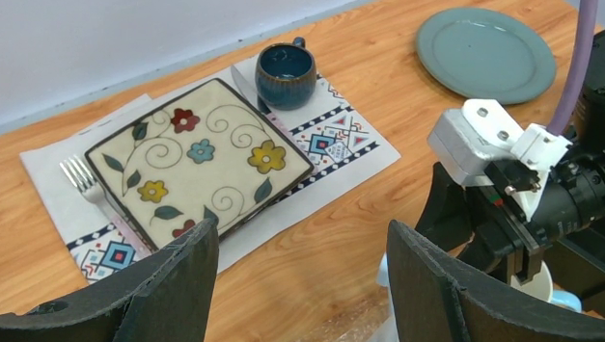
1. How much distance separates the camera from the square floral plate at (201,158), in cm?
Depth: 53.9 cm.
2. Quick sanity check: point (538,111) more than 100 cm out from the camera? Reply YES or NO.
NO
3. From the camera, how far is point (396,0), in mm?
Somewhere near 762 mm.
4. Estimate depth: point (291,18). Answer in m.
It's 0.727 m away.
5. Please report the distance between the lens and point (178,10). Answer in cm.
Approximately 60.5 cm.
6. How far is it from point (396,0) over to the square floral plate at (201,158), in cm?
Around 47.6 cm.
